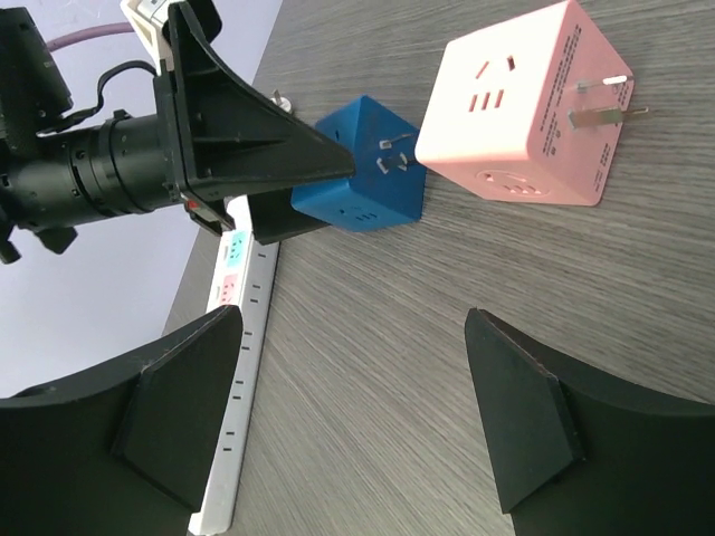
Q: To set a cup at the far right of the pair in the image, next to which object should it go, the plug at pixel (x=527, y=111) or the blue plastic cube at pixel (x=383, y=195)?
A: the plug
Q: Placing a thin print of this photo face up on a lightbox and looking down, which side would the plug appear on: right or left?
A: right
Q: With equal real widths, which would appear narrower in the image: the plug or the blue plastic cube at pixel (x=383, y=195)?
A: the blue plastic cube
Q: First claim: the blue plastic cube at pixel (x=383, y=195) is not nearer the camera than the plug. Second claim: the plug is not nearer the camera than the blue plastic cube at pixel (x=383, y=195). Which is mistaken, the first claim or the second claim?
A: the second claim
